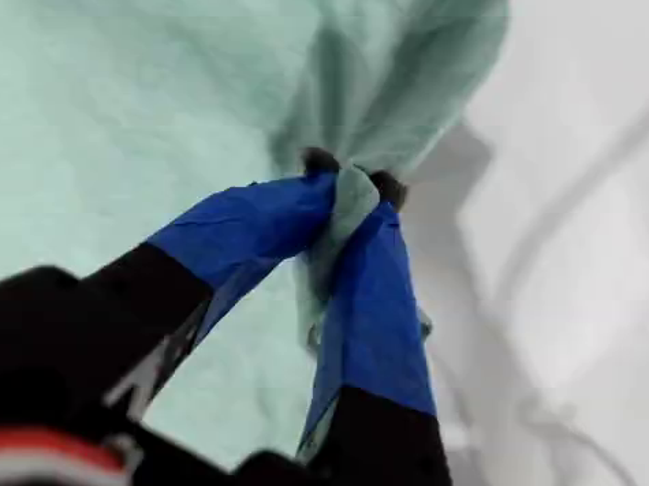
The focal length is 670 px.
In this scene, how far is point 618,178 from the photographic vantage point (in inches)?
9.75

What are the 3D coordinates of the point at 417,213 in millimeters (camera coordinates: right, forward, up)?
(39, 279, 12)

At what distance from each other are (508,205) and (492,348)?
0.061 m

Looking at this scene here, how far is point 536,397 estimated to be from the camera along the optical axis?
27.5cm

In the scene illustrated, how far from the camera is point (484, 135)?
0.264m

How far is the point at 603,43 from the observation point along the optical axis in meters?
0.242

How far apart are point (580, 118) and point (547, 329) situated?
8.4 cm

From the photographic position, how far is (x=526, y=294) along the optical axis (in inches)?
10.55

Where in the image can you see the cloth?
(119,93)

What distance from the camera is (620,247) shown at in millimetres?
251

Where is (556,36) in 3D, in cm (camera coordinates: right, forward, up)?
(8.6, 24.8, 7.6)

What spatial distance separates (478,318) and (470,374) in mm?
26

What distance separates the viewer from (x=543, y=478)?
0.279 meters

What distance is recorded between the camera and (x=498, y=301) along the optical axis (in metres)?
0.274
